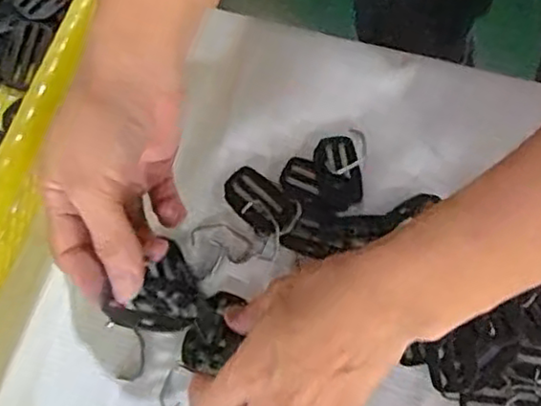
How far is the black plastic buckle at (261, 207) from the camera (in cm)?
40.7
